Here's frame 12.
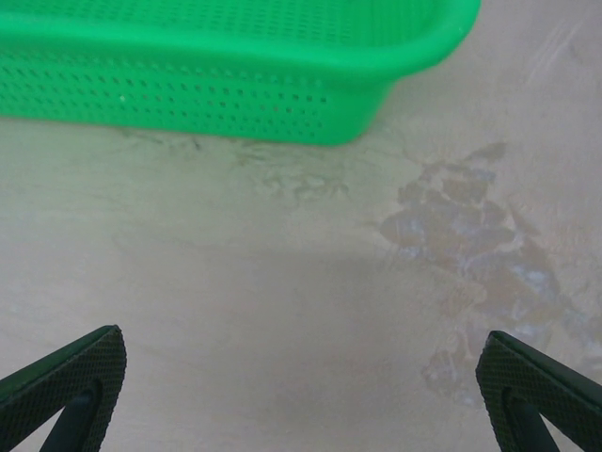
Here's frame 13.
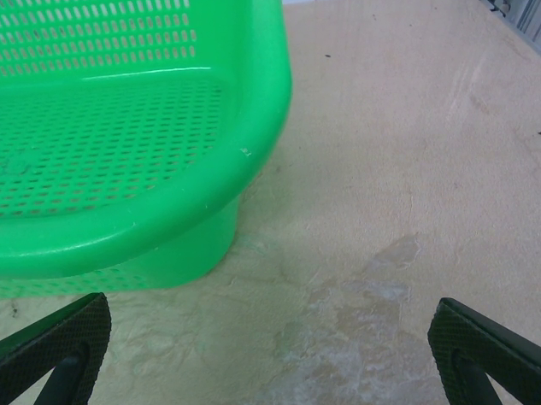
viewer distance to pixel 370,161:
21.5 cm
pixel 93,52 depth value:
27.7 cm
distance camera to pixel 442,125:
23.2 cm
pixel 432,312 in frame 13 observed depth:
15.4 cm
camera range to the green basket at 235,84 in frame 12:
18.5 cm
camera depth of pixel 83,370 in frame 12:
8.0 cm
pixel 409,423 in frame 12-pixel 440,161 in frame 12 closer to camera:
pixel 409,423 in frame 12
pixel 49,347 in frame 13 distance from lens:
7.1 cm
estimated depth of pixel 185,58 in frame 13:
28.2 cm
